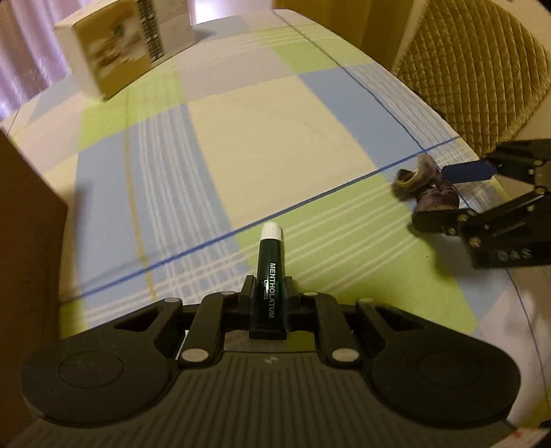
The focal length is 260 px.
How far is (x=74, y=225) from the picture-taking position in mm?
195

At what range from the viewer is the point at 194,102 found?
0.268 meters

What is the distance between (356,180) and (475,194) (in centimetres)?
15.0

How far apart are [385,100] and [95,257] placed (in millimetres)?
362

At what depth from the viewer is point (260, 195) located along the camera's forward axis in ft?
0.693

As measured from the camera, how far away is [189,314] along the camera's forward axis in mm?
87

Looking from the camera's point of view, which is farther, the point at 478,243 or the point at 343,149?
the point at 343,149

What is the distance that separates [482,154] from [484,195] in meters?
0.476

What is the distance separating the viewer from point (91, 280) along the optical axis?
172 millimetres

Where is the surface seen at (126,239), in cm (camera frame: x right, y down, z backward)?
(-12.1, 1.7, -19.0)

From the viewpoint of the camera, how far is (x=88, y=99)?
0.287 meters

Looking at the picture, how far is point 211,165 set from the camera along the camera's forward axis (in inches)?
8.84

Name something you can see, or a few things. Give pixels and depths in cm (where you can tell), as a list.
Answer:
- dark green lip-balm tube [270, 276]: 13.5 cm
- quilted chair cover [471, 65]
- scrunchie [427, 190]: 18.1 cm

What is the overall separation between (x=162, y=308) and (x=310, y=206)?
150 millimetres

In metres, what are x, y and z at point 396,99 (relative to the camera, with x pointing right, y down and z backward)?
(0.165, -0.158, -0.283)

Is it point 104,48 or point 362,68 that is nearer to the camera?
point 104,48

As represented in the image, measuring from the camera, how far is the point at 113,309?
163 millimetres
